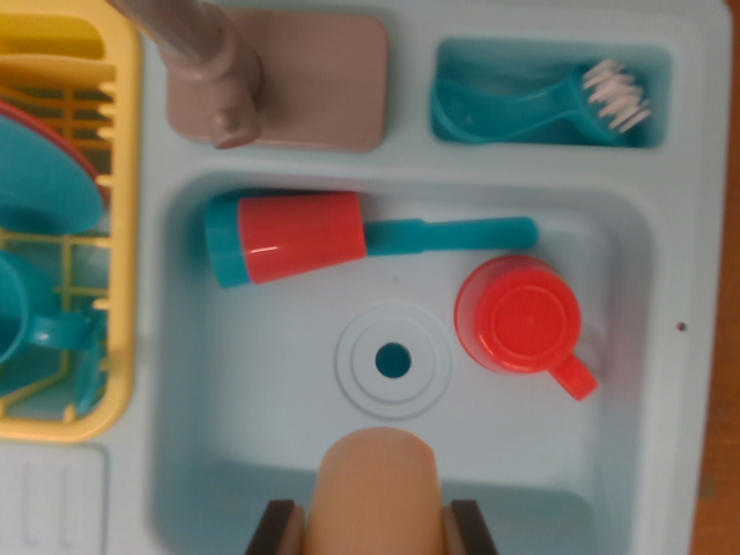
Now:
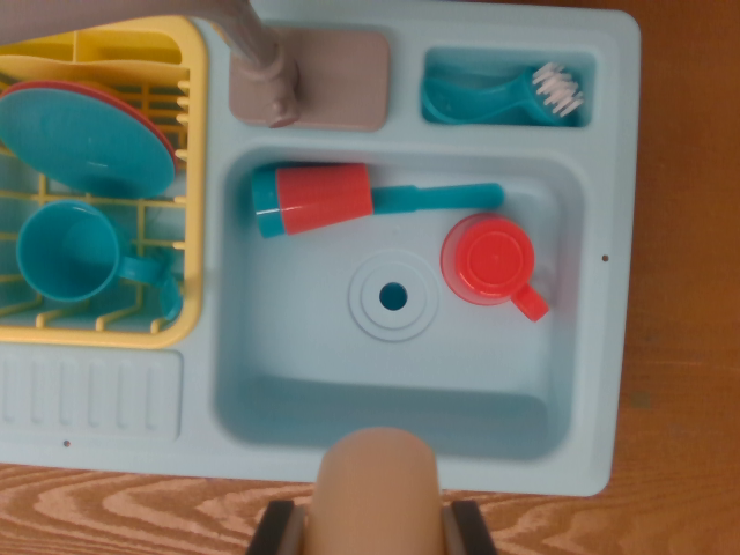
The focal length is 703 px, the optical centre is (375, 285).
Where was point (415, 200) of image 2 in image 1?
[422, 239]
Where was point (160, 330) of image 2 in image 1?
[76, 418]
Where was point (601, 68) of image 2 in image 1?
[679, 68]
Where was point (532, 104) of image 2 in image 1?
[582, 116]
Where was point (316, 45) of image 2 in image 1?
[286, 34]
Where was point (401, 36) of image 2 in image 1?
[405, 22]
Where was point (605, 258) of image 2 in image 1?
[681, 326]
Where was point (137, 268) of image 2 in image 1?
[52, 331]
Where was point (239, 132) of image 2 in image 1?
[185, 151]
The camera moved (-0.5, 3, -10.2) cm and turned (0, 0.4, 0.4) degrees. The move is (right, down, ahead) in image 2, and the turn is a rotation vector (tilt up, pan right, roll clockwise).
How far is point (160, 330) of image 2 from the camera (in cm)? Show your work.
In image 1: (76, 418)
Lens distortion: small
Corrected for the turn = (76, 418) rotated by (0, -0.4, -0.4) degrees = (71, 421)
Parallax in y = 421 − 330 = 91 px
Pixels from centre = 421 − 285 = 136 px
Depth = (focal length × move down − pixels from centre × move ahead) ÷ parallax = (703 × 3 − 136 × (-10.2)) ÷ 91 = (2109 − (-1387.2)) ÷ 91 = 3496.2 ÷ 91 = 38.4 cm
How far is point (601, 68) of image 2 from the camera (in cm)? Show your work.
In image 1: (679, 68)
Lens distortion: small
Corrected for the turn = (679, 68) rotated by (0, -0.4, -0.4) degrees = (672, 67)
Parallax in x = 672 − 601 = 71 px
Pixels from centre = 672 − 375 = 297 px
Depth = (focal length × move right − pixels from centre × move ahead) ÷ parallax = (703 × (-0.5) − 297 × (-10.2)) ÷ 71 = (-351.5 − (-3029.4)) ÷ 71 = 2677.9 ÷ 71 = 37.7 cm
